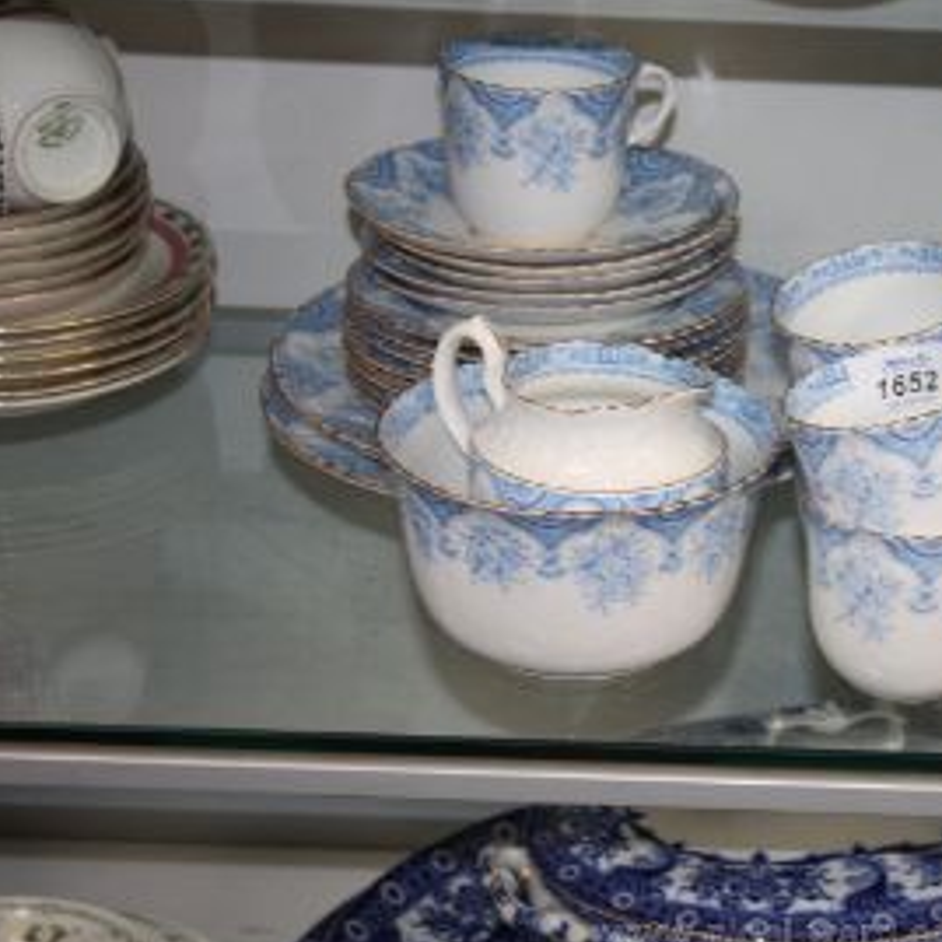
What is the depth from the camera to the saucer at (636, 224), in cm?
133.3
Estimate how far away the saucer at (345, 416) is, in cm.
135.6
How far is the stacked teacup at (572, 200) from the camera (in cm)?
129.5
